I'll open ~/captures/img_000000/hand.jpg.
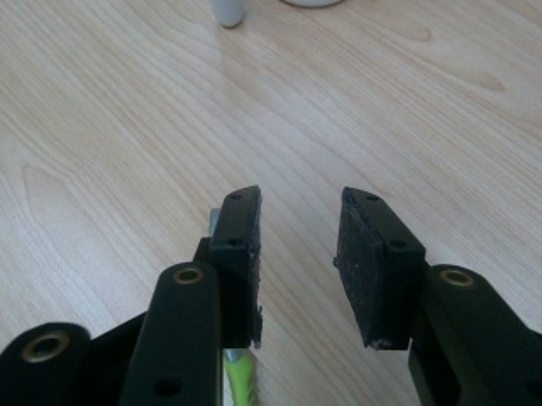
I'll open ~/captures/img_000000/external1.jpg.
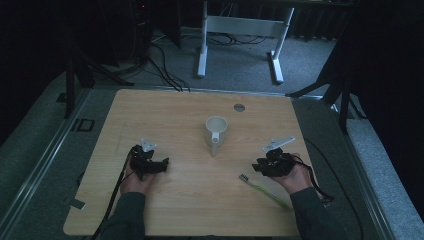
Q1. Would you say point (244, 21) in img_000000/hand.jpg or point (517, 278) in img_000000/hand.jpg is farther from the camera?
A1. point (244, 21) in img_000000/hand.jpg

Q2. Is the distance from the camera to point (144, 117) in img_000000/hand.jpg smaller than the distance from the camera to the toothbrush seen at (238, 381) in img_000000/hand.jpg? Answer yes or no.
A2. no

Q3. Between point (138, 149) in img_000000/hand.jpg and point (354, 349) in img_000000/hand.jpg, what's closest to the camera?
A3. point (354, 349) in img_000000/hand.jpg

